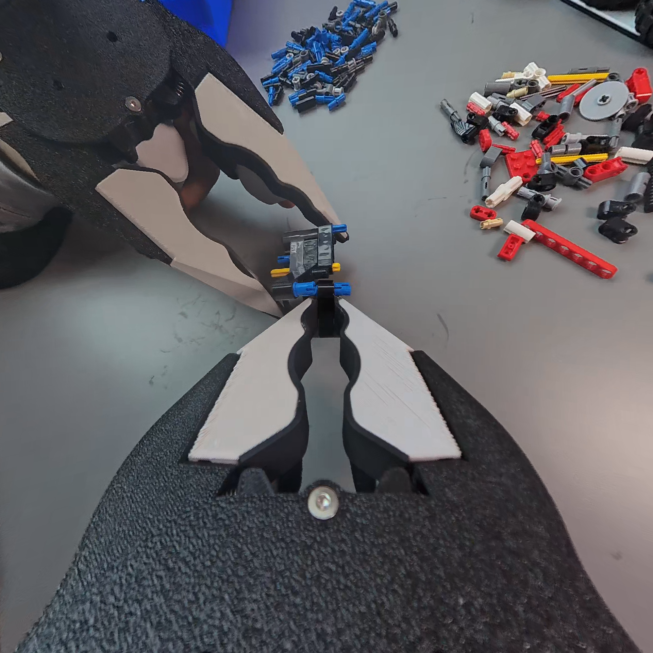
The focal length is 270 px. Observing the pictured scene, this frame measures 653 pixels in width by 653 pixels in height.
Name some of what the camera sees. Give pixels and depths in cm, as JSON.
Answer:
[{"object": "assembly", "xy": [311, 261], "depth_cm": 15.1}, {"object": "black beam", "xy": [325, 318], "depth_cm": 14.1}]

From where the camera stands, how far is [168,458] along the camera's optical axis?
63 mm

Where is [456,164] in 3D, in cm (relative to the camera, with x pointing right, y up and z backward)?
(9.3, 11.6, -19.6)

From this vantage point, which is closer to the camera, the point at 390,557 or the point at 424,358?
the point at 390,557

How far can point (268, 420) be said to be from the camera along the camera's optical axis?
0.236 ft

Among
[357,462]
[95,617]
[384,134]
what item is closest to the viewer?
[95,617]

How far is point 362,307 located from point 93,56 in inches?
6.56

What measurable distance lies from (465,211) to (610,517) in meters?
0.181

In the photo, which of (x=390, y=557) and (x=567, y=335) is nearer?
(x=390, y=557)

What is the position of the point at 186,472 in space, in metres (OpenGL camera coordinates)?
(-0.031, -0.032, -0.060)

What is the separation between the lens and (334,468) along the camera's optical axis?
15.5 cm

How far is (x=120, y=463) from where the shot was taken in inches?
7.01

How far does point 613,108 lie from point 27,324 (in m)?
0.459

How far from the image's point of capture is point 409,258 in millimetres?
182

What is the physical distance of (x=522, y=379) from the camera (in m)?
0.150

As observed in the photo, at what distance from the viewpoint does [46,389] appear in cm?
20.5

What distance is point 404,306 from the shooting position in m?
0.174

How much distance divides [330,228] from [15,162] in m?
0.192
